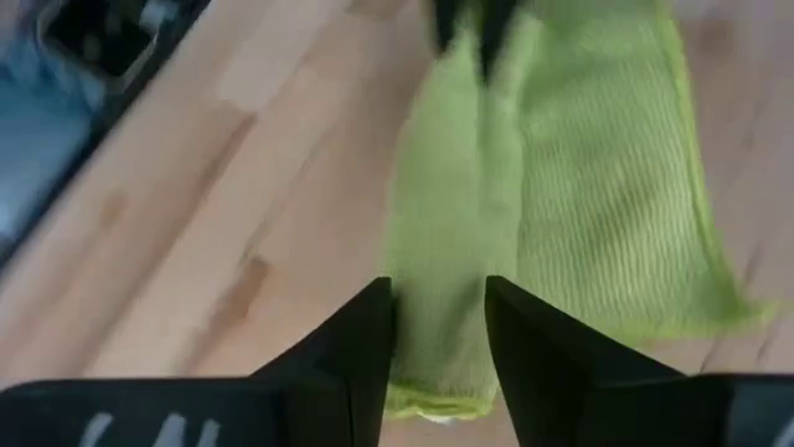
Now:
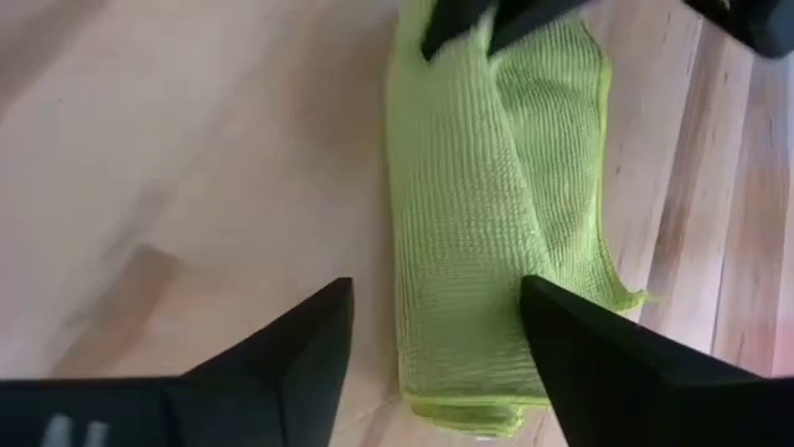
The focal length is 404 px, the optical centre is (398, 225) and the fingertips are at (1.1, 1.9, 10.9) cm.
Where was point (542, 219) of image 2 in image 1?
[581, 210]
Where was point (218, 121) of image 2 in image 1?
[306, 169]
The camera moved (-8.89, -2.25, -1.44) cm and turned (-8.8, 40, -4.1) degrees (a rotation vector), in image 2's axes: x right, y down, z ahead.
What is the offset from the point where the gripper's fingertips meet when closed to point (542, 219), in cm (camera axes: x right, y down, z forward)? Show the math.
Match in image 1: (581, 210)
Lens distortion: small
Without the rotation = (581, 210) rotated by (8.8, -40, 4.1) degrees = (288, 150)
Shift in x = 288 - 542 = -254 px
Pixels from centre = 288 - 398 = -110 px
Depth = (focal length · move right - pixels from centre · move ahead) / shift = (404 · (-8.89) - (-110) · (-1.44)) / (-254) = (-3591.56 - 158.4) / (-254) = -3749.96 / (-254) = 14.8 cm
Right of the camera = (x - centre x) · depth / focal length = (542 - 398) · 14.8 / 404 = 5.3 cm
Down from the camera = (y - centre y) · depth / focal length = (219 - 225) · 14.8 / 404 = -0.2 cm
Offset = (right, down, depth) - fingertips = (5.3, -0.2, 14.8) - (1.1, 1.9, 10.9) = (4.2, -2.1, 3.9) cm
Between the fingers? no
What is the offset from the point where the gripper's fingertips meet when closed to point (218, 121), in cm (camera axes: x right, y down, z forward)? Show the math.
Match in image 1: (306, 169)
Lens distortion: small
Without the rotation = (306, 169) rotated by (8.8, -40, 4.1) degrees = (-142, 17)
Shift in x = -142 - 218 = -360 px
Pixels from centre = -142 - 398 = -540 px
Depth = (focal length · move right - pixels from centre · move ahead) / shift = (404 · (-8.89) - (-540) · (-1.44)) / (-360) = (-3591.56 - 777.6) / (-360) = -4369.16 / (-360) = 12.1 cm
Right of the camera = (x - centre x) · depth / focal length = (218 - 398) · 12.1 / 404 = -5.4 cm
Down from the camera = (y - centre y) · depth / focal length = (121 - 225) · 12.1 / 404 = -3.1 cm
Offset = (right, down, depth) - fingertips = (-5.4, -3.1, 12.1) - (1.1, 1.9, 10.9) = (-6.5, -5.0, 1.2) cm
Between the fingers? no
